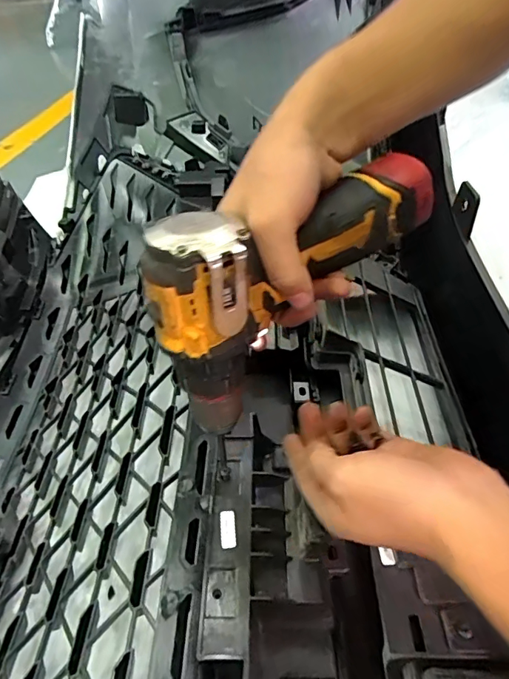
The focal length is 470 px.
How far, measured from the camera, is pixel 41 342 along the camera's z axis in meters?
0.611

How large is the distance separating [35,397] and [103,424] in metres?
0.095

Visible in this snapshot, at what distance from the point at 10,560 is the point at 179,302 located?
31.5 cm

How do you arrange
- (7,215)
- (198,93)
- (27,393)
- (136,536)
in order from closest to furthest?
(136,536), (27,393), (7,215), (198,93)

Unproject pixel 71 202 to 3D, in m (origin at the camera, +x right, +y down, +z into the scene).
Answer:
(-0.283, -0.212, 0.734)

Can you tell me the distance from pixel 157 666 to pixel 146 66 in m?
0.883

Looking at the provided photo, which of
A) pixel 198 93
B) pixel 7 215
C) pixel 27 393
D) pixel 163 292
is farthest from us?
pixel 198 93

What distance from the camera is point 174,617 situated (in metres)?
0.328

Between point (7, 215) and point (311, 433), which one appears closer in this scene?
point (311, 433)

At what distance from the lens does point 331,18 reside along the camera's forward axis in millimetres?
821

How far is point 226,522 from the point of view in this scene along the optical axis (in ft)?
1.185

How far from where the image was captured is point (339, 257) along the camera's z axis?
31.5cm

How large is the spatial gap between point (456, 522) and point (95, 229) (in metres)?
0.643

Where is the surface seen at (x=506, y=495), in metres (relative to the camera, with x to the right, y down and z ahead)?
(0.132, 0.082, 0.249)

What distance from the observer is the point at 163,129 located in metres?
0.801

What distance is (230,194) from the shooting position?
0.298 metres

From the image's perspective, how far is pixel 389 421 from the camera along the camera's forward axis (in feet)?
1.724

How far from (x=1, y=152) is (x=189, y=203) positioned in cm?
95.9

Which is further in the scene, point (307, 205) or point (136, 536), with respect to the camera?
point (136, 536)

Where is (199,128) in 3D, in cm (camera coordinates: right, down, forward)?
(-8.8, -33.9, 76.2)

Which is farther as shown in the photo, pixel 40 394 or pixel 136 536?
pixel 40 394

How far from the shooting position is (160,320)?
10.94 inches

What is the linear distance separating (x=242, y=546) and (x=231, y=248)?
0.220m
